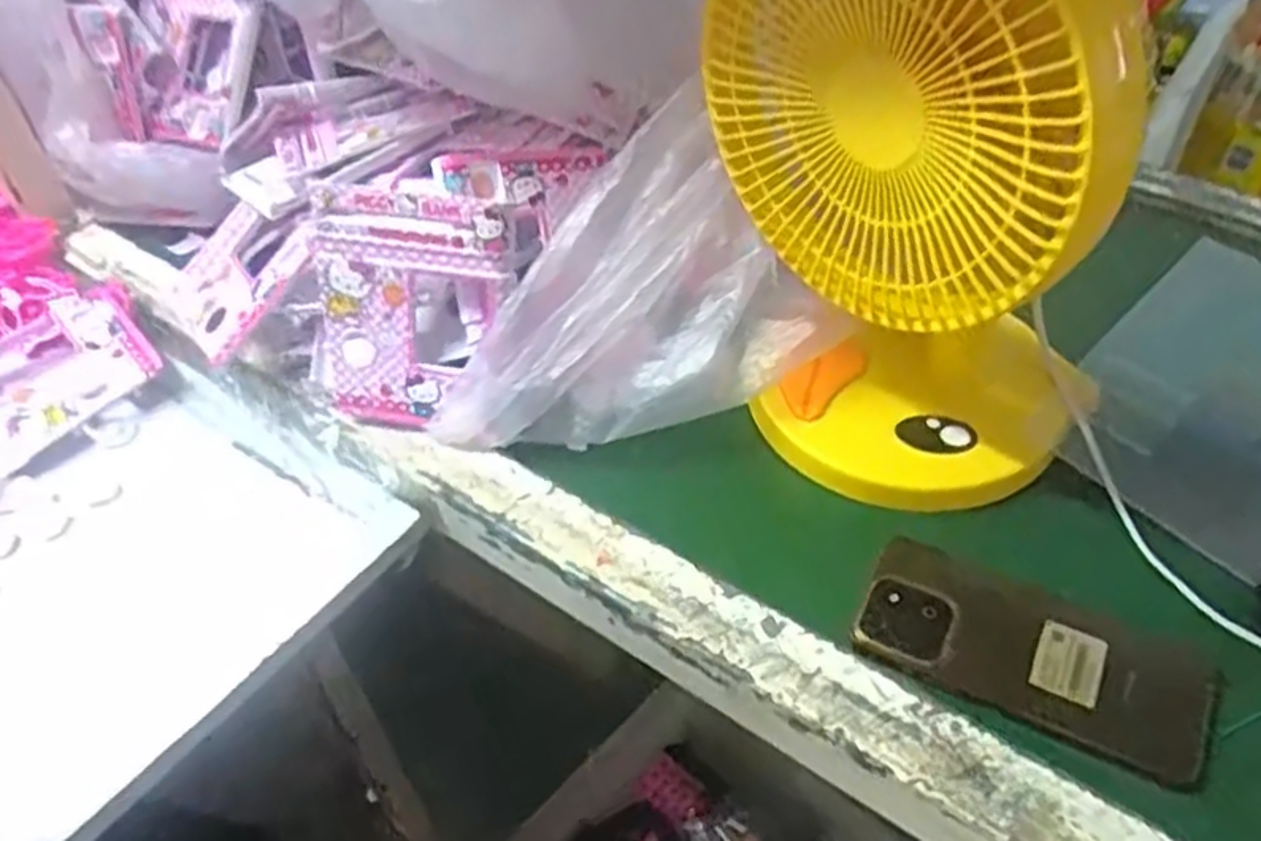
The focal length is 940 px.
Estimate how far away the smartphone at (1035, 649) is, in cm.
47.8
